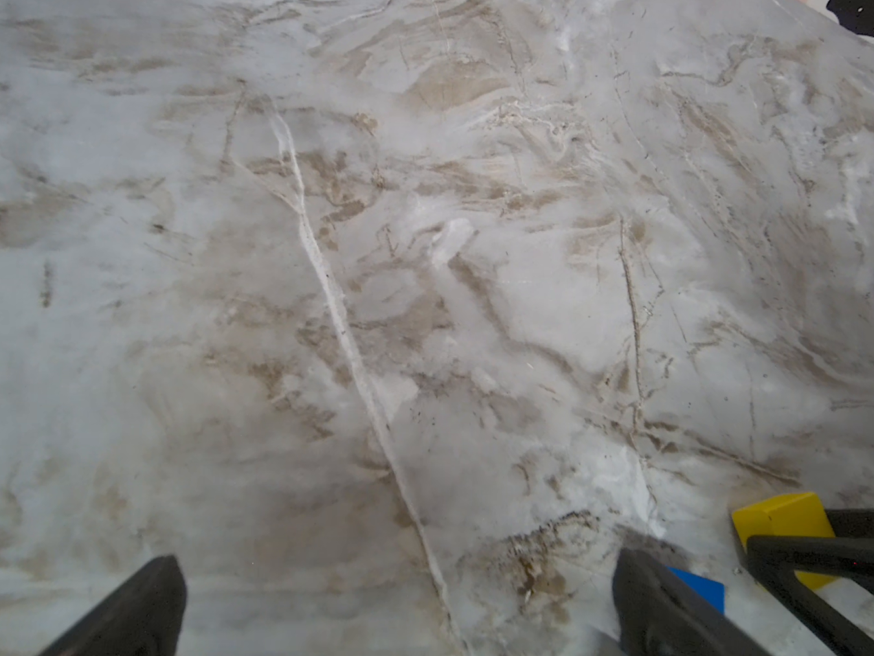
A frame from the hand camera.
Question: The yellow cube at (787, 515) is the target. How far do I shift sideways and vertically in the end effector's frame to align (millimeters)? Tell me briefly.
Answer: You'd move 154 mm right and 49 mm down.

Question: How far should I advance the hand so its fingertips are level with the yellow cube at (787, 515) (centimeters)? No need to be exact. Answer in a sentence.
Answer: For the fingertips to be even with the yellow cube at (787, 515), the arm must advance 6 cm.

